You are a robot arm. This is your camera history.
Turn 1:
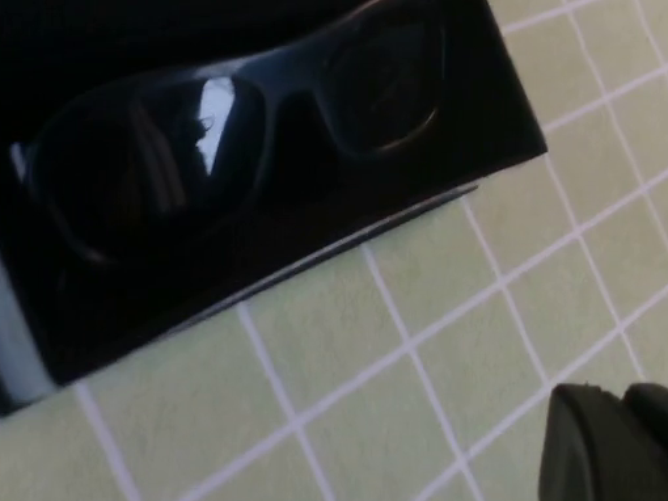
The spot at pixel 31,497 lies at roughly 18.3 centimeters from the camera.
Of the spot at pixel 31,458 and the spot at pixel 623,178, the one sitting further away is the spot at pixel 623,178.
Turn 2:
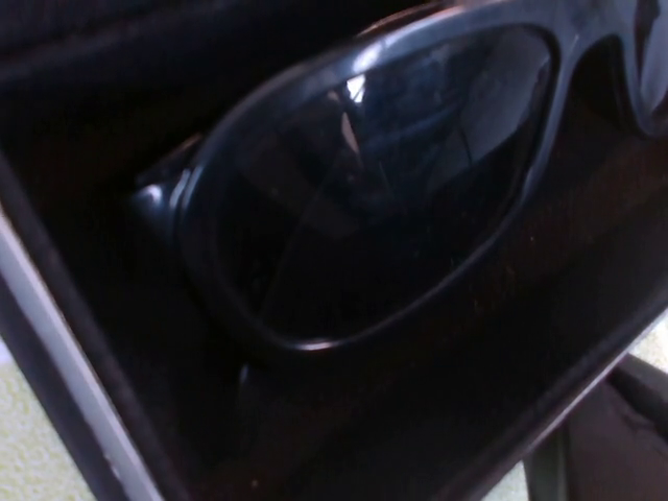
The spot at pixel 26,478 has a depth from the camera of 8.8 centimeters.
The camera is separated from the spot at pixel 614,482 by 7.1 centimeters.
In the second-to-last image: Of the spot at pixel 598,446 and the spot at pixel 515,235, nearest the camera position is the spot at pixel 598,446.
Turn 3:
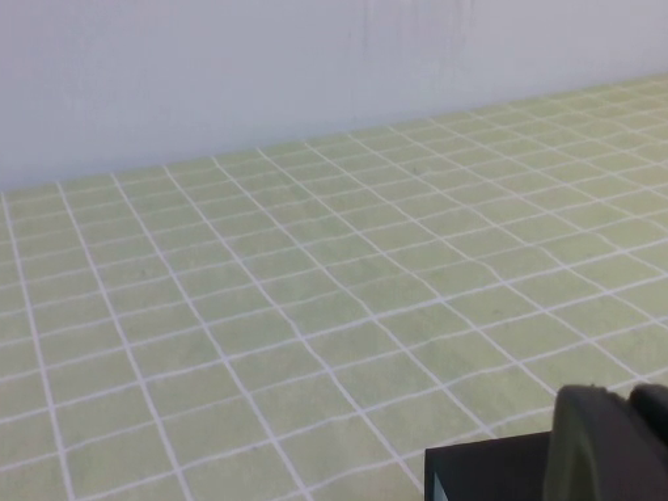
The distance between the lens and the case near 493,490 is 30.4 centimeters.
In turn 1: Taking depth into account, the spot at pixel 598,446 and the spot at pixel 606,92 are 27.7 centimeters apart.
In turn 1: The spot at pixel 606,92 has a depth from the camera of 34.0 centimeters.
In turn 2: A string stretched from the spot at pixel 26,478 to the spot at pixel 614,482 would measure 7.6 centimeters.
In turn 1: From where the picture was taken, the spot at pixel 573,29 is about 33.9 centimeters away.
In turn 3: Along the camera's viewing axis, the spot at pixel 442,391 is 42.9 centimeters out.
